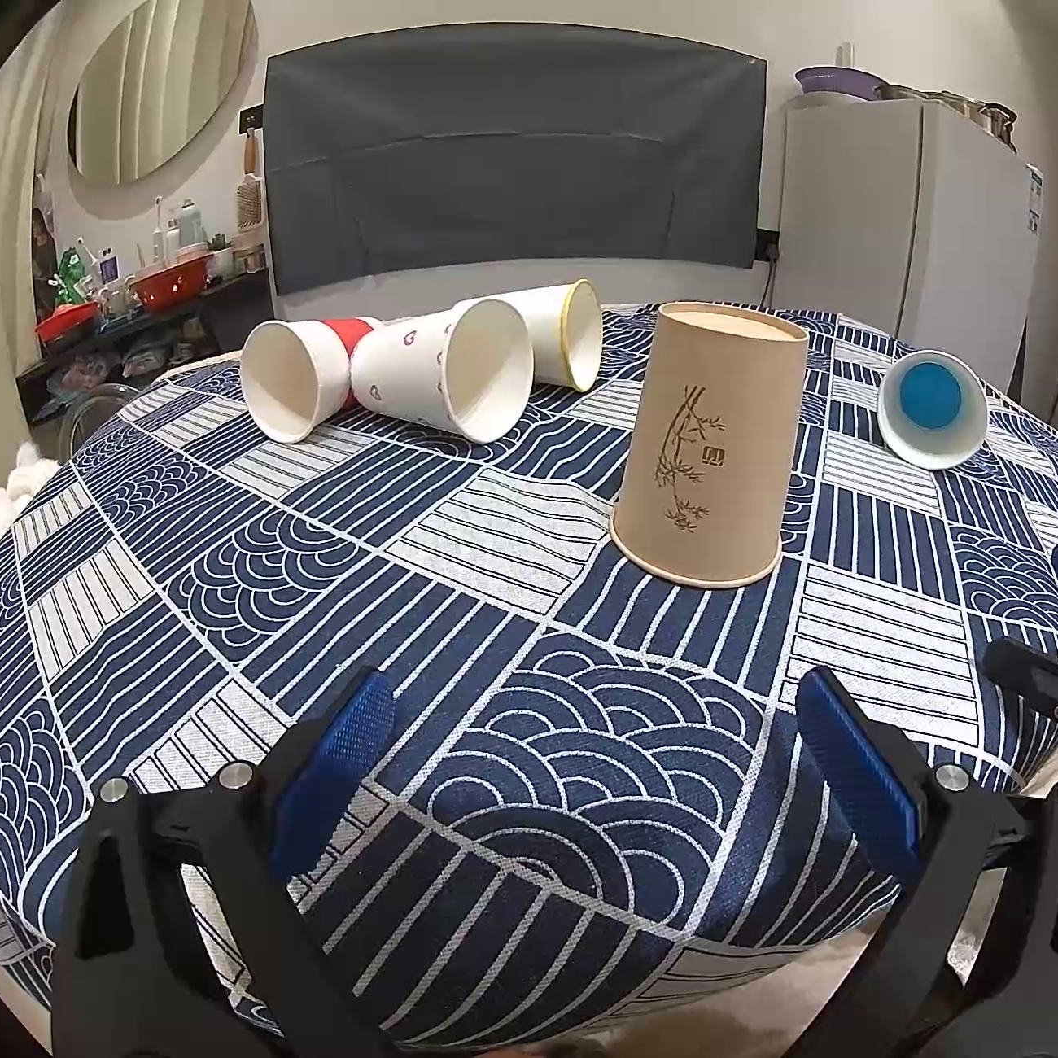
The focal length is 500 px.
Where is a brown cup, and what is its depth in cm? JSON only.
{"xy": [708, 468], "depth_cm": 15.2}
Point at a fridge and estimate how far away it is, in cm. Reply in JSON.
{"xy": [911, 218], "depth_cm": 66.6}
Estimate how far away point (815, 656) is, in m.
0.146
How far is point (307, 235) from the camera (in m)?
0.821
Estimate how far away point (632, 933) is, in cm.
8.1
